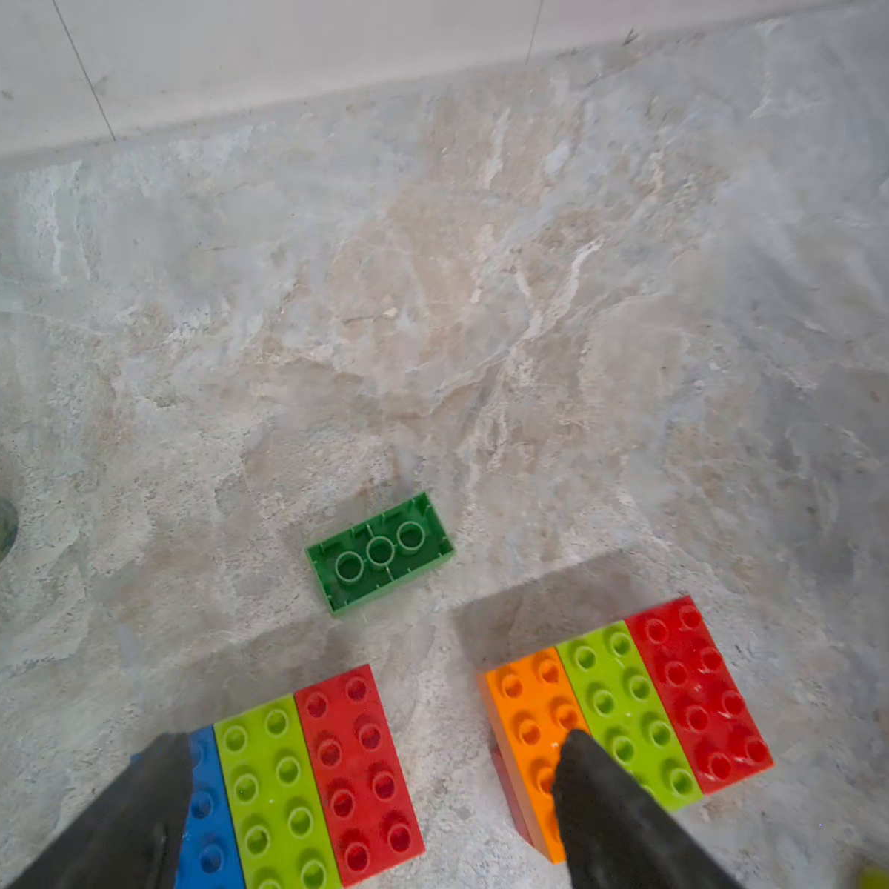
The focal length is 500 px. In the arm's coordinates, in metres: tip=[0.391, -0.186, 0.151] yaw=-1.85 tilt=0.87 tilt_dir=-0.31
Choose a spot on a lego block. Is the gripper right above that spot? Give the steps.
Lego block: pixel (371, 819)
Spot straight below the gripper: (366, 718)
Gap right in the picture ≈ 0.003 m
Gap up in the picture ≈ -0.030 m
Picture right, in the arm's axes = (cos(yaw), sin(yaw)) = (cos(-1.85), sin(-1.85)) = (-0.276, -0.961)
Picture up, in the arm's axes = (-sin(yaw), cos(yaw)) = (0.961, -0.276)
Move = gap right * picture right + gap up * picture up = 0.003 * (-0.276, -0.961) + (-0.030) * (0.961, -0.276) = (-0.030, 0.005) m
New position = tip + move = (0.391, -0.186) + (-0.030, 0.005) = (0.361, -0.181) m
Distance to move = sqrt((-0.030)^2 + 0.005^2) = 0.030 m
Lined up (within 0.02 m)? 0.030 >= 0.02, so no
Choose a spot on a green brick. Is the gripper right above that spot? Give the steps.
Green brick: pixel (282, 835)
Spot straight below the gripper: (366, 718)
Gap right in the picture ≈ -0.029 m
Gap up in the picture ≈ -0.034 m
Picture right, in the arm's axes = (cos(yaw), sin(yaw)) = (cos(-1.85), sin(-1.85)) = (-0.276, -0.961)
Picture up, in the arm's axes = (-sin(yaw), cos(yaw)) = (0.961, -0.276)
Move = gap right * picture right + gap up * picture up = -0.029 * (-0.276, -0.961) + (-0.034) * (0.961, -0.276) = (-0.025, 0.037) m
New position = tip + move = (0.391, -0.186) + (-0.025, 0.037) = (0.366, -0.149) m
Distance to move = sqrt((-0.025)^2 + 0.037^2) = 0.045 m
Lined up (within 0.02 m)? 0.045 >= 0.02, so no
